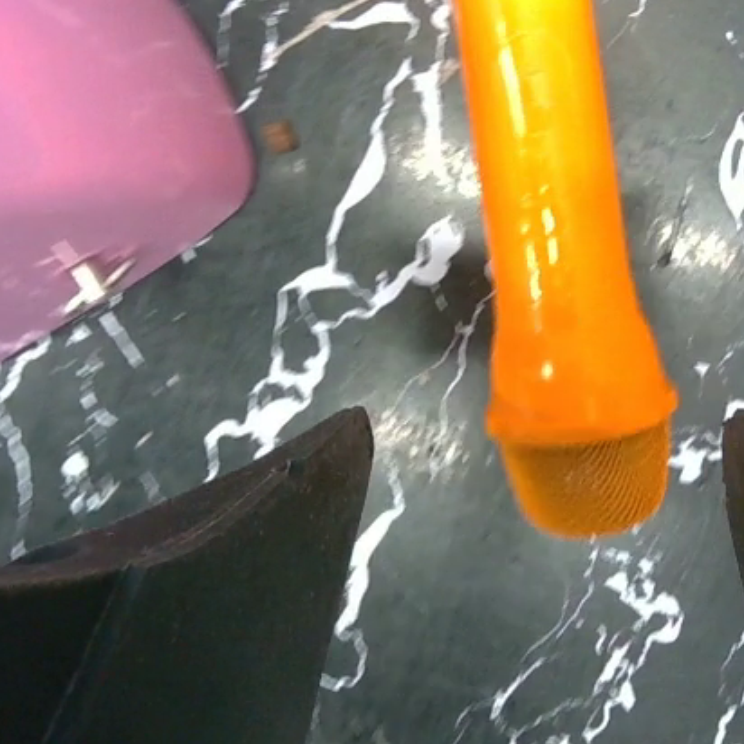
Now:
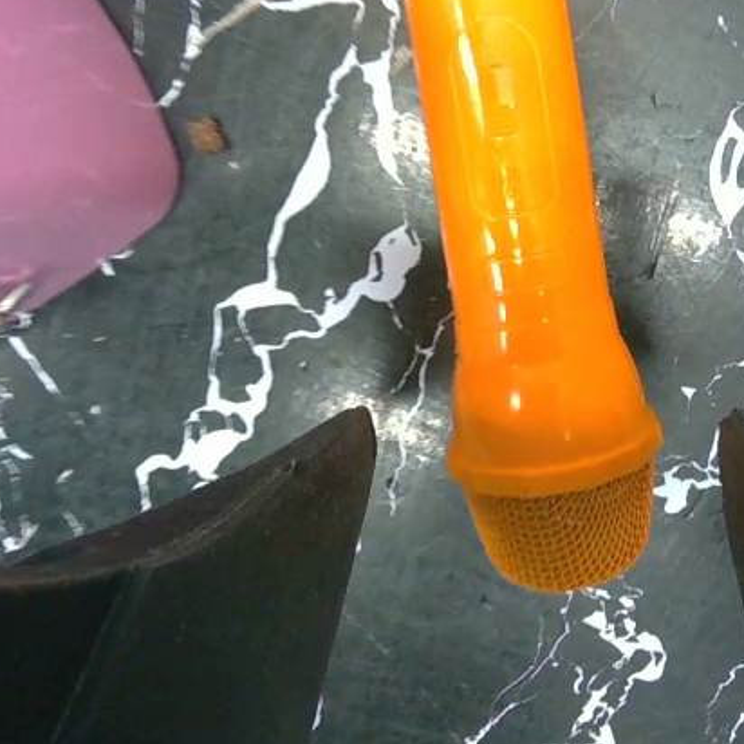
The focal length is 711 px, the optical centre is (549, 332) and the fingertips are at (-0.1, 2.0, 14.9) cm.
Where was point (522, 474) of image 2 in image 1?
[553, 426]
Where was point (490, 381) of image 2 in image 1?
[525, 346]
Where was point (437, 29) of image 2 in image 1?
[482, 39]
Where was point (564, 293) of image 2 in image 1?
[590, 270]
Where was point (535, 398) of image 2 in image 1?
[564, 360]
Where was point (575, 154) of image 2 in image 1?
[600, 149]
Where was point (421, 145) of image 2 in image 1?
[465, 145]
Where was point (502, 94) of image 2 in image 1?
[538, 97]
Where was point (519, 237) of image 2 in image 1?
[550, 220]
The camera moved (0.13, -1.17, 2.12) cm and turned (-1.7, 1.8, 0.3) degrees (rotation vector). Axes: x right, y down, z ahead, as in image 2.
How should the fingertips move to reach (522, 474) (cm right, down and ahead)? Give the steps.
Match in image 1: (553, 426)
Lens distortion: small
Corrected for the turn = (553, 426) rotated by (1.7, -1.8, -0.3) degrees = (531, 405)
Disparity in y = 405 - 474 = -69 px
Pixels from centre = 405 - 332 = 73 px
Depth = (focal length * move down - pixels from centre * move ahead) / disparity = (711 * (-1.17) - 73 * 2.12) / (-69) = (-831.87 - 154.76) / (-69) = -986.63 / (-69) = 14.3 cm
Right of the camera = (x - centre x) * depth / focal length = (522 - 549) * 14.3 / 711 = -0.5 cm
Down from the camera = (y - centre y) * depth / focal length = (474 - 332) * 14.3 / 711 = 2.9 cm
From the fingertips = (right, down, depth) - fingertips = (-0.5, 2.9, 14.3) - (-0.1, 2.0, 14.9) = (-0.4, 0.9, -0.6) cm
Between the fingers? yes
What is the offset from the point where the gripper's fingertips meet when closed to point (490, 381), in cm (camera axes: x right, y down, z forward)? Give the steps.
Match in image 1: (525, 346)
Lens distortion: small
Corrected for the turn = (525, 346) rotated by (1.7, -1.8, -0.3) degrees = (503, 325)
Disparity in y = 325 - 381 = -56 px
Pixels from centre = 325 - 332 = -7 px
Depth = (focal length * move down - pixels from centre * move ahead) / disparity = (711 * (-1.17) - (-7) * 2.12) / (-56) = (-831.87 - (-14.84)) / (-56) = -817.03 / (-56) = 14.6 cm
Right of the camera = (x - centre x) * depth / focal length = (490 - 549) * 14.6 / 711 = -1.2 cm
Down from the camera = (y - centre y) * depth / focal length = (381 - 332) * 14.6 / 711 = 1.0 cm
From the fingertips = (right, down, depth) - fingertips = (-1.2, 1.0, 14.6) - (-0.1, 2.0, 14.9) = (-1.1, -1.0, -0.3) cm
Between the fingers? maybe
